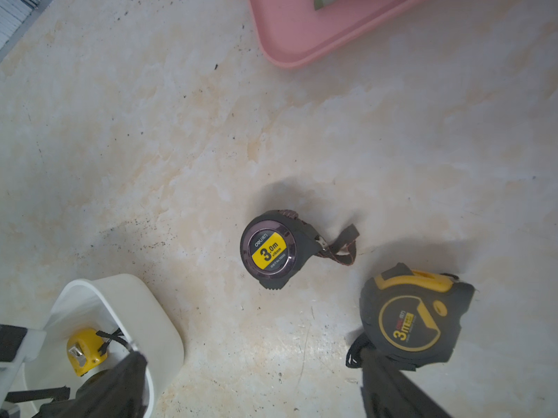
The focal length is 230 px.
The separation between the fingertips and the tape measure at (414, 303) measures 12.9 cm.
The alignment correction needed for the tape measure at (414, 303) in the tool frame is 10.9 cm right and 3.2 cm down.
